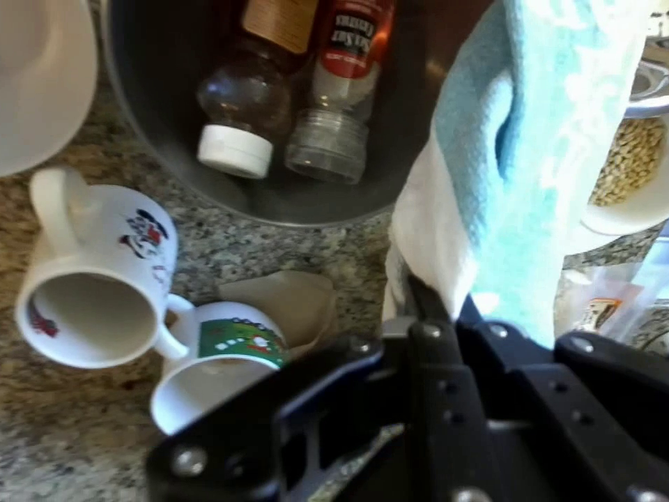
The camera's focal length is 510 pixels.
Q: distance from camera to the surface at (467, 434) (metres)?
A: 0.083
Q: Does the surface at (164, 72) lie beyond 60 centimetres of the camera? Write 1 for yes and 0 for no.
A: 0
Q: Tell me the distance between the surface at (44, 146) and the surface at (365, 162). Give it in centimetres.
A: 19.2
